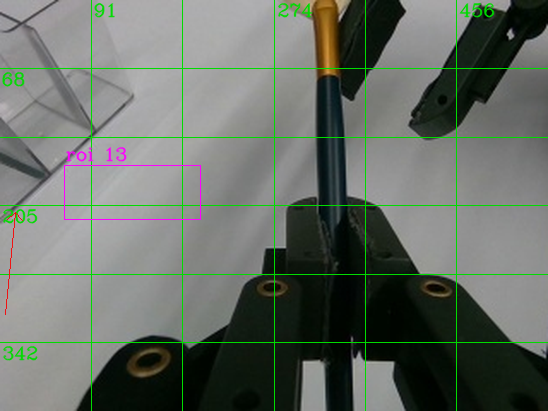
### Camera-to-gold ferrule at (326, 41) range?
100 millimeters

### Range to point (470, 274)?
218 millimeters

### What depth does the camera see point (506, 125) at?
275 millimeters

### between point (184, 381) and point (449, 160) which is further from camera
Point (449, 160)

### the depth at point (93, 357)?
195 millimeters

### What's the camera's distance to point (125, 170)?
251 millimeters

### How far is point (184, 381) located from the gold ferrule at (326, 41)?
87 millimeters

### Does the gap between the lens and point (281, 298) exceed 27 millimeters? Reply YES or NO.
YES

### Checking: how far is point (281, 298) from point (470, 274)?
193 millimeters

